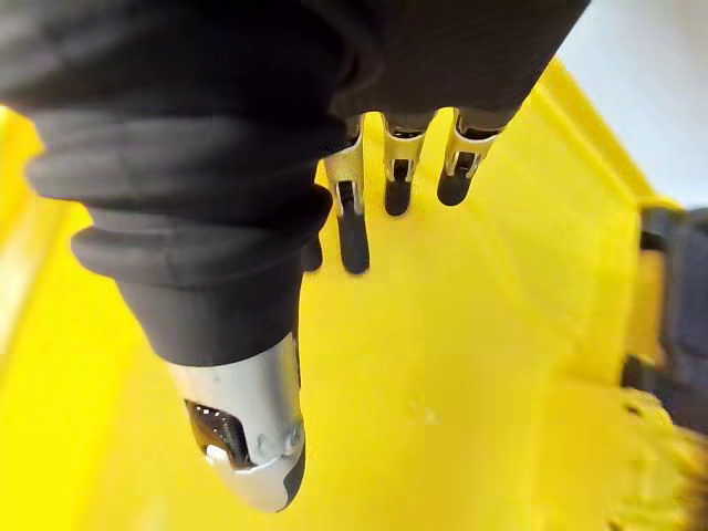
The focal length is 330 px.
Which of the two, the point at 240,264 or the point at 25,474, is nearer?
the point at 240,264

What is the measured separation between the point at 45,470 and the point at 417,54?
0.664 feet

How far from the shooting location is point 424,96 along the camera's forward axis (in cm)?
7.9

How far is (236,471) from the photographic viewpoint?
0.070 meters

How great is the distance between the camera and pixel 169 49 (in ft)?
0.116

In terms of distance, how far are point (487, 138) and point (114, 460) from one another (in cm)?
20.0

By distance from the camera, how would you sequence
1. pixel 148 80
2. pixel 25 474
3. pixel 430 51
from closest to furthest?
pixel 148 80, pixel 430 51, pixel 25 474

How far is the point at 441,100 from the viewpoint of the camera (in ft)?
0.265

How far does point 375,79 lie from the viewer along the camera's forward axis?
0.069 meters

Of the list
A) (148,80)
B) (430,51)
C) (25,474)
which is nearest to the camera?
(148,80)

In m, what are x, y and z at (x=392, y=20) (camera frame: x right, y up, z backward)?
(0.008, 0.042, -0.054)

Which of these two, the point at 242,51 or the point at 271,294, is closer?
the point at 242,51

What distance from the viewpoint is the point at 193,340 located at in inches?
2.37

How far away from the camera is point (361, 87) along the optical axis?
69mm

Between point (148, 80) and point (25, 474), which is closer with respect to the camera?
point (148, 80)

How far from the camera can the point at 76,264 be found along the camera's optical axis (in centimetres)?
14.6

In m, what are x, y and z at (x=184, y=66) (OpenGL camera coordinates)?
(-0.018, 0.023, -0.037)

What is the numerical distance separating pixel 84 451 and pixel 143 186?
0.514 feet

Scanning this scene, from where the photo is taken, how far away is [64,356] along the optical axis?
0.480ft

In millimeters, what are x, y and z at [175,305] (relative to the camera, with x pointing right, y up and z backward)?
(-29, -5, -58)

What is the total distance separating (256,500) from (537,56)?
0.372 feet

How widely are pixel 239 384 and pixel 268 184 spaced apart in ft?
0.128
